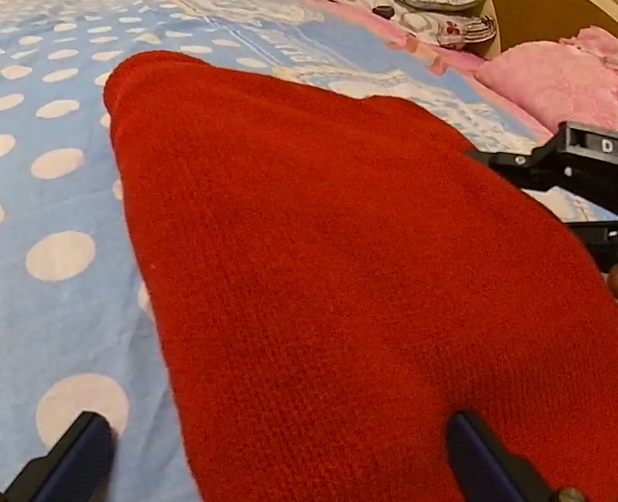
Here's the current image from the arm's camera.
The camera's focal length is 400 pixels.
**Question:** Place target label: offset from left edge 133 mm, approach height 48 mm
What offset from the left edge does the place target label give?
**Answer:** The label gives an offset of 133 mm from the left edge.

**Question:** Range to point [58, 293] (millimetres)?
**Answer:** 126

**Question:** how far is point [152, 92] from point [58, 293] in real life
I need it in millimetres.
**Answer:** 92

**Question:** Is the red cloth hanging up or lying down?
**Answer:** It is lying down on the bed sheet.

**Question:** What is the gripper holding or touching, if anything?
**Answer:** The black jaw at the right appears to be touching the edge of a piece of fabric.

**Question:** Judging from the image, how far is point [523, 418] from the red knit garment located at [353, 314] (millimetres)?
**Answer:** 66

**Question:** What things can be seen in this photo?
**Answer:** Red knit cloth, blue polka-dot sheet, pink fabric, black gripper parts

